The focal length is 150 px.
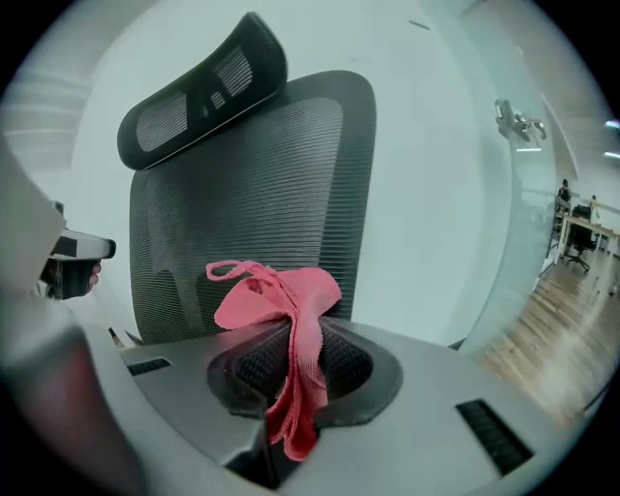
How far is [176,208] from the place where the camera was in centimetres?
17.7

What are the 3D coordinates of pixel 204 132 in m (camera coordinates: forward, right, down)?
(0.158, -0.156, -0.170)

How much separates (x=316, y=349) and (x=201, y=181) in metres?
0.242

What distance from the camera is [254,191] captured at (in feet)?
0.488

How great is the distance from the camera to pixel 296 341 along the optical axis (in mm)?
90

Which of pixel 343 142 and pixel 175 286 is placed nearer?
pixel 343 142

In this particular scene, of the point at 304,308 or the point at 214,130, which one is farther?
the point at 214,130

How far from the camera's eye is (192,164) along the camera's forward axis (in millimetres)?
175

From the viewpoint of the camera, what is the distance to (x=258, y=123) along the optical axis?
0.484 ft

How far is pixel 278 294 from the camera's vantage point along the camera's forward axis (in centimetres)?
10.4

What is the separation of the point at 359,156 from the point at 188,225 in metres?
0.227

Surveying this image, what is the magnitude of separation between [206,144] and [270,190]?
15.0cm

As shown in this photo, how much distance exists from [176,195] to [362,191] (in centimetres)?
27.1

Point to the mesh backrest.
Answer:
(252, 183)

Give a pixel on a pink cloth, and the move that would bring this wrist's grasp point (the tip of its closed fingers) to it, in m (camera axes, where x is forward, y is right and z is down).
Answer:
(281,295), offset (-0.003, -0.014, -0.016)

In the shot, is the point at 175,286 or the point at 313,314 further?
the point at 175,286

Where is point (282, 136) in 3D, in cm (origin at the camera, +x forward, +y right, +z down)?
(14.3, -3.1, -12.5)

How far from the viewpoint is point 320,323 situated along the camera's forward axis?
91 mm

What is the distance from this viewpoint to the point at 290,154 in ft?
0.468
